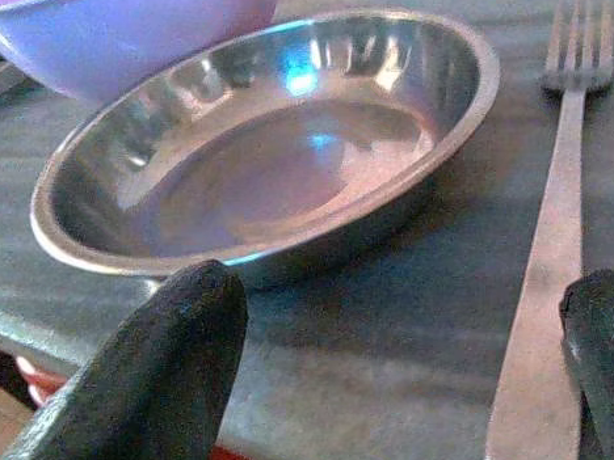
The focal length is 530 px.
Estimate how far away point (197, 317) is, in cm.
7.7
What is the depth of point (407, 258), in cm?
14.6
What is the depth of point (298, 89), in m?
0.215
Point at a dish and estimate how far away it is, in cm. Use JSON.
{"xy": [280, 148], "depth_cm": 20.4}
